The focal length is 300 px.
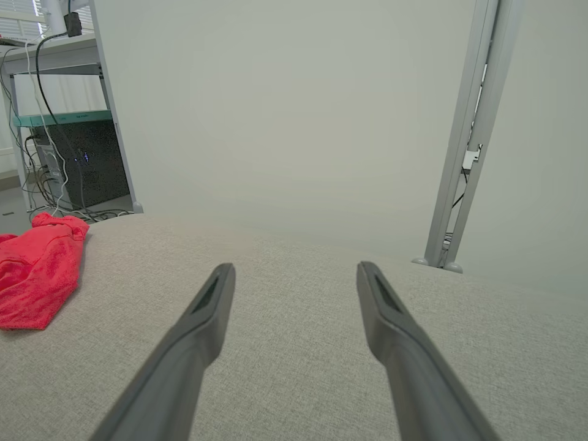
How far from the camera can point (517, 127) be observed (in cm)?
57.1

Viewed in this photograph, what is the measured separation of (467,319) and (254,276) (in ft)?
0.81

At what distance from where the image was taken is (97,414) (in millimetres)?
209

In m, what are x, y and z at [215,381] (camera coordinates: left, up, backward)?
(0.064, -0.130, -0.232)

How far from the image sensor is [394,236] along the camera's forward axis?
0.74 meters

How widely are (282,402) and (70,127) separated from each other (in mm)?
1929

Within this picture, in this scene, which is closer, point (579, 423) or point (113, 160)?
point (579, 423)

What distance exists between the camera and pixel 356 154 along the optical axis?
2.343ft

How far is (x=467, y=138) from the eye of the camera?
61.3 cm

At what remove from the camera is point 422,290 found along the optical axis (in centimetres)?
36.6

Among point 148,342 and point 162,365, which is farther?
point 148,342

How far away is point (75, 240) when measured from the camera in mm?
445

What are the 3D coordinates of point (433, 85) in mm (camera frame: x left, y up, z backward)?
(-272, 262, -606)

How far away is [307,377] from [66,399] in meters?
0.19

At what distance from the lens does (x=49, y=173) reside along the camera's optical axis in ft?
5.72

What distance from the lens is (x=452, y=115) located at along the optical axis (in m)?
0.61

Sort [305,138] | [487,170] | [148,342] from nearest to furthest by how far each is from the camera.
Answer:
[148,342] < [487,170] < [305,138]

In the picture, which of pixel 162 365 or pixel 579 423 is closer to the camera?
pixel 162 365

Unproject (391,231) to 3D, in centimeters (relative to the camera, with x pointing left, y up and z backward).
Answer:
(-23.5, -2.8, -73.5)

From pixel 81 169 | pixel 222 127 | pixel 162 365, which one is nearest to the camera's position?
pixel 162 365

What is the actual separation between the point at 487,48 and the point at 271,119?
46.7cm

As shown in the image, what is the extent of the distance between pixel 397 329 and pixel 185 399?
0.176ft

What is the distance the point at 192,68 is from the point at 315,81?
355mm
